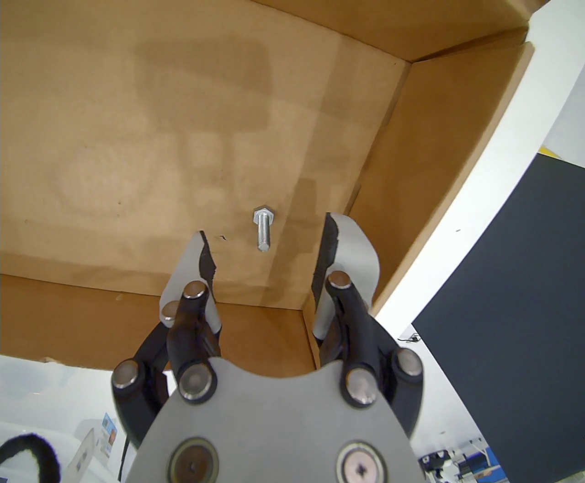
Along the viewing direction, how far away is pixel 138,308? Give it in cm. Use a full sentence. As far as I can tell, pixel 138,308 is 17.0 centimetres from the camera.
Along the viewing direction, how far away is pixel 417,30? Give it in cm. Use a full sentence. As far as I can tell, pixel 417,30 is 8.3 centimetres from the camera.
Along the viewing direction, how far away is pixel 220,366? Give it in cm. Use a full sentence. As far as I can tell, pixel 220,366 is 6.1 centimetres from the camera.
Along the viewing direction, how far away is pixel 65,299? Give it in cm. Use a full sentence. As far as I can tell, pixel 65,299 is 16.0 centimetres from the camera.
